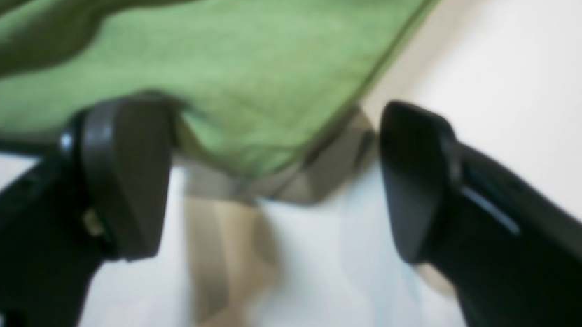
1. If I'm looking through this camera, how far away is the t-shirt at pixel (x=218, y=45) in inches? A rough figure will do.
4 inches
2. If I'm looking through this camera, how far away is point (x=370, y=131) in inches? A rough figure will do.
5 inches
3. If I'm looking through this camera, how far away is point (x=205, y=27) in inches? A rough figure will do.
5 inches
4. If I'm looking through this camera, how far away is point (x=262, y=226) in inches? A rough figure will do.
5 inches
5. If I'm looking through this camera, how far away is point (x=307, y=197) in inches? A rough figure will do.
5 inches
